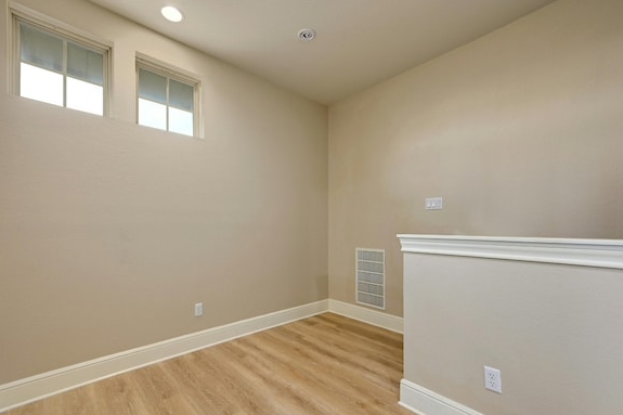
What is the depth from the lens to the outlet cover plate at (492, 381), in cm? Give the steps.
Edge pixels: (491, 367), (493, 392)
Actual size across the line of sight ≈ 12.9 cm
Size in the image = sqrt((493 - 491)^2 + (392 - 367)^2) = 25 px
Focal length ≈ 260 px
Depth = focal length * actual size / size in the image = 260 * 12.9 / 25 = 134.2 cm
